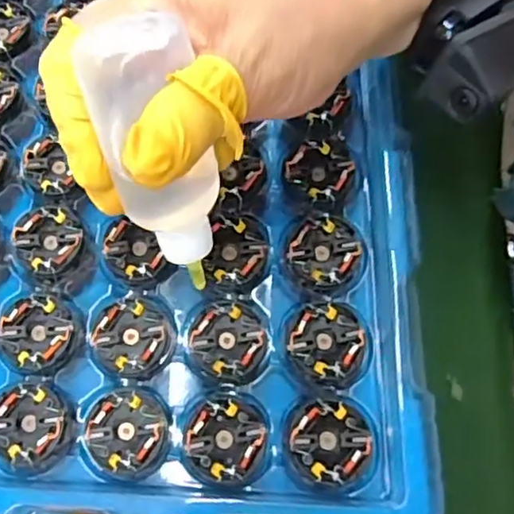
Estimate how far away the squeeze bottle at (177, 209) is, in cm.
20.9
